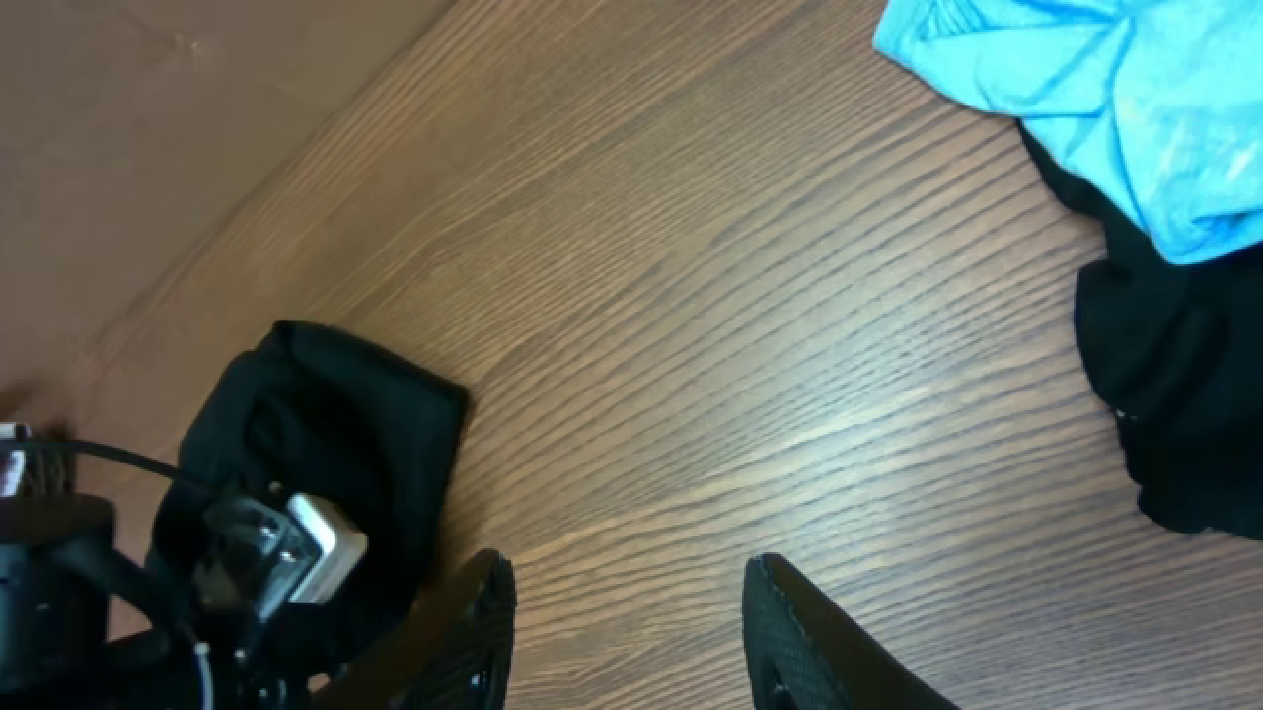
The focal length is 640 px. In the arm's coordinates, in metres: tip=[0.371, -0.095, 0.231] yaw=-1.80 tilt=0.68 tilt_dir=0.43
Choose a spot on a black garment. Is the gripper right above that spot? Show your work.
Black garment: at (1169, 318)
Spot straight below the gripper: (847, 465)
Gap right in the picture ≈ 0.121 m
Gap up in the picture ≈ 0.060 m
Picture right, in the arm's axes = (cos(yaw), sin(yaw)) = (cos(-1.80), sin(-1.80)) = (-0.227, -0.974)
Picture up, in the arm's axes = (-sin(yaw), cos(yaw)) = (0.974, -0.227)
Move = gap right × picture right + gap up × picture up = 0.121 × (-0.227, -0.974) + 0.060 × (0.974, -0.227) = (0.031, -0.131) m
Goal = tip + move = (0.371, -0.095) + (0.031, -0.131) = (0.402, -0.226) m
Length of the move = √(0.031² + (-0.131)²) = 0.135 m
Lined up (within 0.02 m)? 0.135 ≥ 0.02, so no
